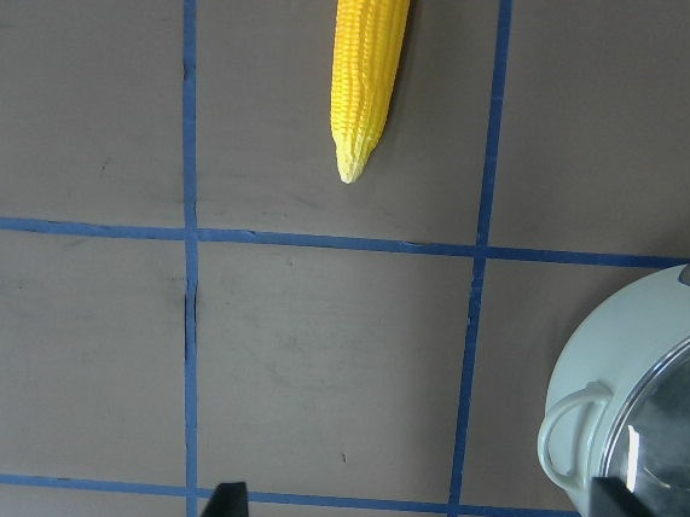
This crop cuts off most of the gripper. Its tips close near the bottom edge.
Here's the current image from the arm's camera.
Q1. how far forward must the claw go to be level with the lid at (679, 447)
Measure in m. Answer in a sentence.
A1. The fingertips would draw level with the lid at (679, 447) after a forward move of 0.258 meters.

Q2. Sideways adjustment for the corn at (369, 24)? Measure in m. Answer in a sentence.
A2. Measured left/right from the fingertips, the corn sits 0.014 meters to the left.

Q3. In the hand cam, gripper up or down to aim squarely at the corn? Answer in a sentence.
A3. For the jaws to point directly at the corn, the camera frame direction is up.

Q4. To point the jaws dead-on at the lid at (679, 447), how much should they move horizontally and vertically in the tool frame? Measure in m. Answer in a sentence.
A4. The in-plane displacement from the gripper axis to the lid at (679, 447) amounts to 0.224 meters to the right and 0.090 meters down.

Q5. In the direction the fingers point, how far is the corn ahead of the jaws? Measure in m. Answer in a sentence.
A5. In the gripper's forward direction, the gap from the tips to the corn measures 0.252 meters.

